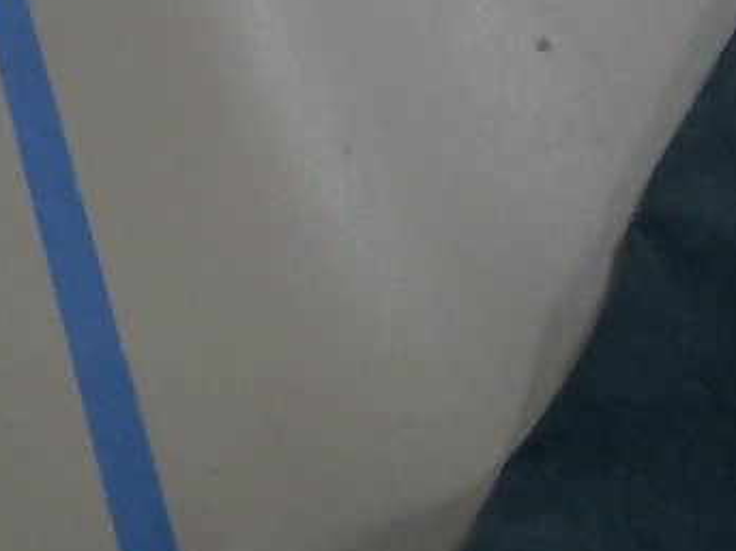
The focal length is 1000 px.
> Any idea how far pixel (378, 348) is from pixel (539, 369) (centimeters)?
3.3
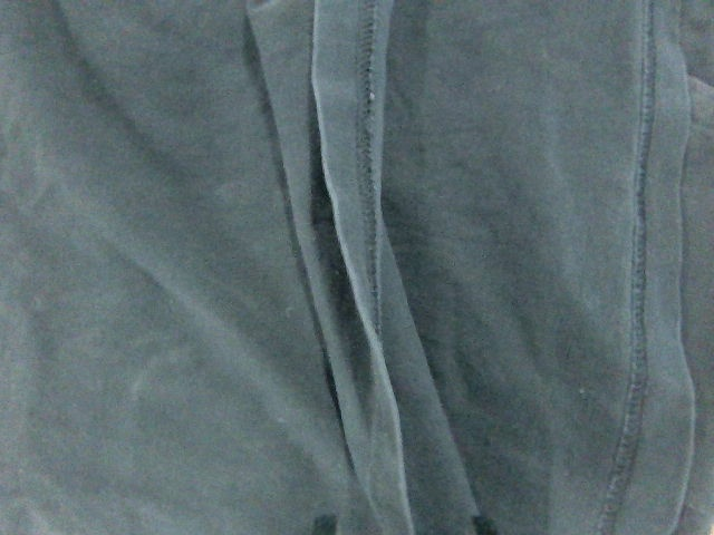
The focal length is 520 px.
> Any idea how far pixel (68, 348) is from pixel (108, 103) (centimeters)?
9.9
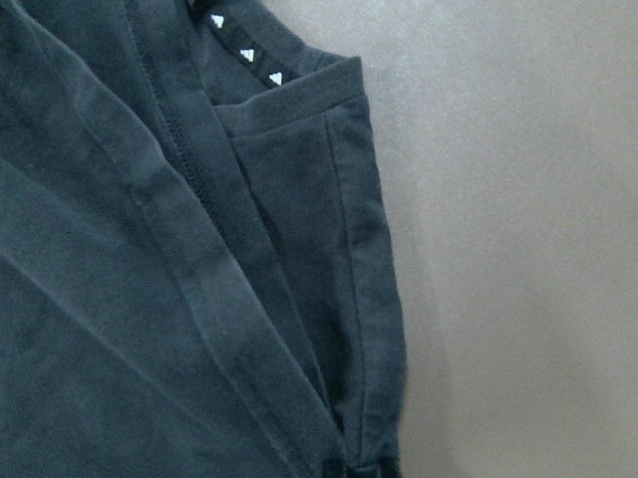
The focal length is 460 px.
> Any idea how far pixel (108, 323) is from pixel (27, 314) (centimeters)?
4.3
